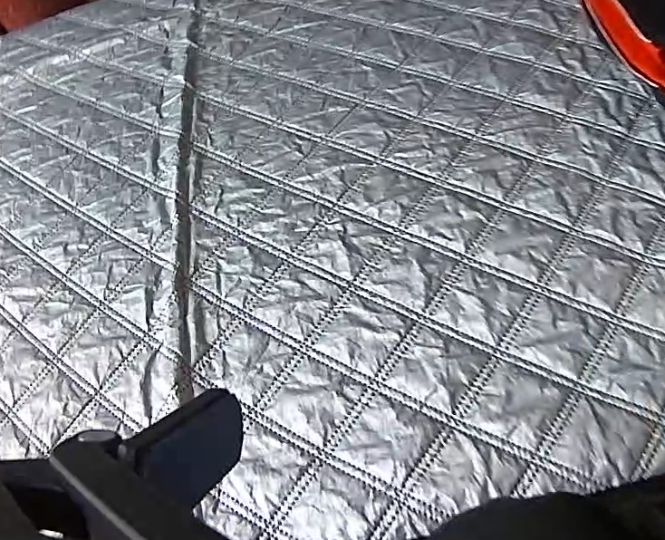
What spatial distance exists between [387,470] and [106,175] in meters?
0.324

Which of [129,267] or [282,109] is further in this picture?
[282,109]

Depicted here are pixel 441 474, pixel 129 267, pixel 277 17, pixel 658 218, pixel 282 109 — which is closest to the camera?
pixel 441 474

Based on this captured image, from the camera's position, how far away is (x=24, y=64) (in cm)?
65.4

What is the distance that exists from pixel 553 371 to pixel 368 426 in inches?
3.94

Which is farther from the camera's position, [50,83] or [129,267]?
[50,83]

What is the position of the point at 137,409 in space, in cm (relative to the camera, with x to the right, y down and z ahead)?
(-11.5, 8.1, 37.4)

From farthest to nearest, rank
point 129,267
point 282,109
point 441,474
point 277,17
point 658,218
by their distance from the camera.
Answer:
point 277,17 > point 282,109 > point 129,267 > point 658,218 > point 441,474

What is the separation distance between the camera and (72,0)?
3.634 ft

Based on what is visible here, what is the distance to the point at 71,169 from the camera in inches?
20.56

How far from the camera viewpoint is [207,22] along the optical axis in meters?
0.616

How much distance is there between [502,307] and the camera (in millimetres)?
363

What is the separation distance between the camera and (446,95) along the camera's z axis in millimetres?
481

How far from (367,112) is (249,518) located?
29.8 centimetres

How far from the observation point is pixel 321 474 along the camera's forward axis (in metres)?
0.328

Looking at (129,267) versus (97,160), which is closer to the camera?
(129,267)

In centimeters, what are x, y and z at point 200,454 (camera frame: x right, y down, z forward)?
(-2.6, 3.5, 12.4)

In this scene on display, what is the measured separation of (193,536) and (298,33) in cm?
55.2

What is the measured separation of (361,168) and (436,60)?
12.9 cm

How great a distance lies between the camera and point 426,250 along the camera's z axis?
398 mm

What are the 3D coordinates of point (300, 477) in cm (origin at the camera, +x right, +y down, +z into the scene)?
(-1.9, 10.5, 33.0)

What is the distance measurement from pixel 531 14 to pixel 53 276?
0.436 meters

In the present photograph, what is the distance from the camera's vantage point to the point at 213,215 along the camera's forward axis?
0.454 m
